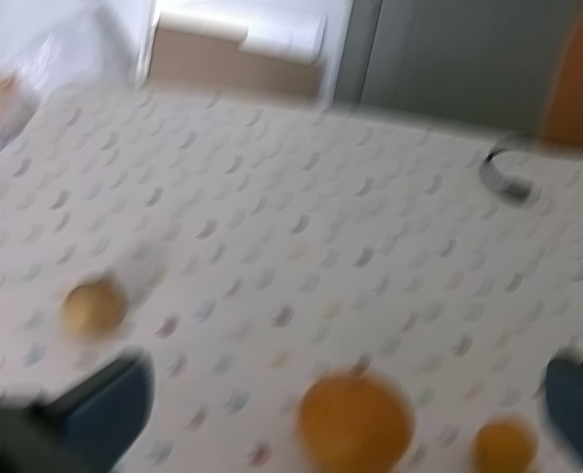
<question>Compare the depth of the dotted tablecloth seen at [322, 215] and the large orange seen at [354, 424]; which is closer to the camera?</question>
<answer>the large orange</answer>
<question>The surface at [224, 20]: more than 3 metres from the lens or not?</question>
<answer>no</answer>
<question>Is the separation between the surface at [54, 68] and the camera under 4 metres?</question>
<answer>yes</answer>
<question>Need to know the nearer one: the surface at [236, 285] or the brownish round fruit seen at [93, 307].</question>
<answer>the brownish round fruit seen at [93, 307]</answer>
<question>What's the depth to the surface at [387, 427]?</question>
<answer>about 0.230 metres</answer>
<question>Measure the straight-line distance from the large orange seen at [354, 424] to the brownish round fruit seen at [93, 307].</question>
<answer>about 0.122 metres</answer>
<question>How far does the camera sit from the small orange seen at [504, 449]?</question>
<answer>about 0.242 metres</answer>
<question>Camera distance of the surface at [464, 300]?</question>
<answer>about 0.356 metres</answer>
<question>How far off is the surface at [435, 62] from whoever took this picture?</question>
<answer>about 1.706 metres</answer>
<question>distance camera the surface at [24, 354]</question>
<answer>about 0.270 metres</answer>
